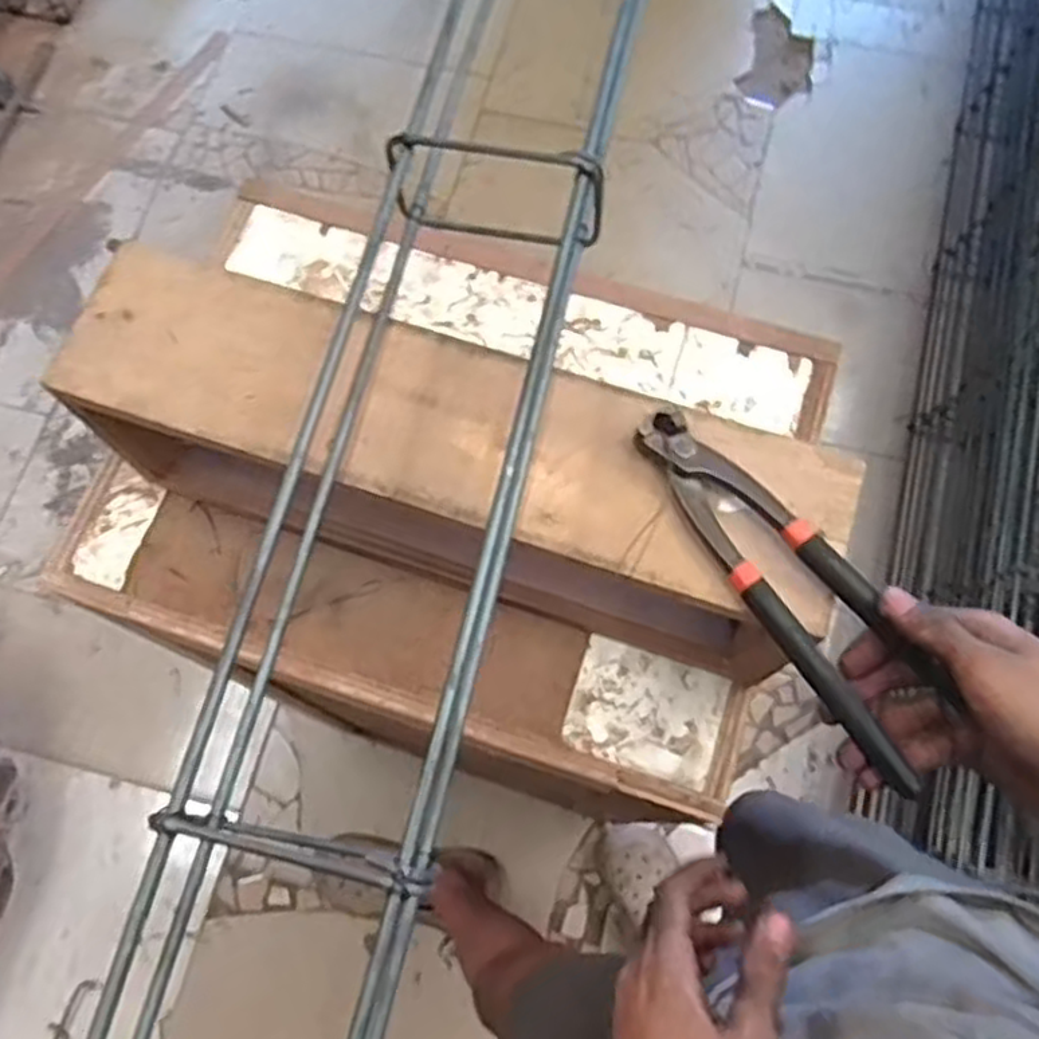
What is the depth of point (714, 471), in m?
0.432
